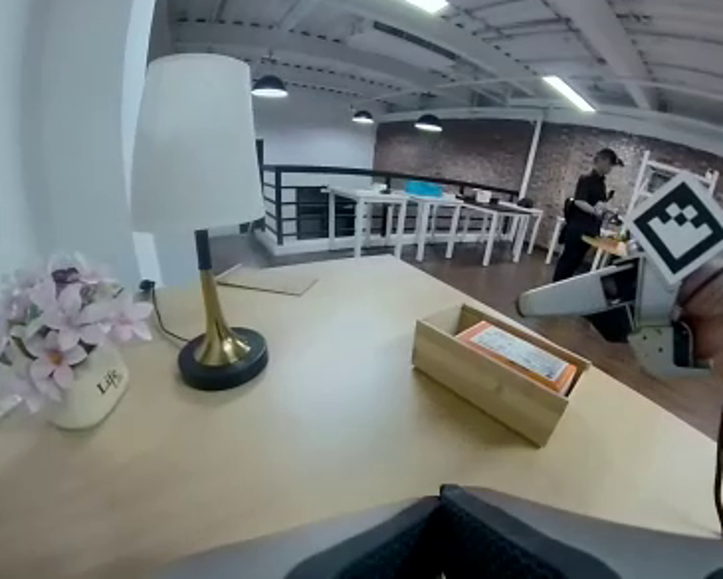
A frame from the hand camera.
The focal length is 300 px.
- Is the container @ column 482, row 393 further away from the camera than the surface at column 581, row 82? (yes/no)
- No.
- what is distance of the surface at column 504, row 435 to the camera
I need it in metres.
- The camera sees the surface at column 504, row 435 at a depth of 0.300 metres.
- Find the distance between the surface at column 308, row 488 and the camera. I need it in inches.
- The distance from the camera to the surface at column 308, row 488 is 9.8 inches.
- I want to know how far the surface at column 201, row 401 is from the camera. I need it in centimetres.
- The surface at column 201, row 401 sits 35.7 centimetres from the camera.
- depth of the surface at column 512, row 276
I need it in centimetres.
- The surface at column 512, row 276 sits 342.6 centimetres from the camera.
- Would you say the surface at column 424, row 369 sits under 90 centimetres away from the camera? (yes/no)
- Yes.
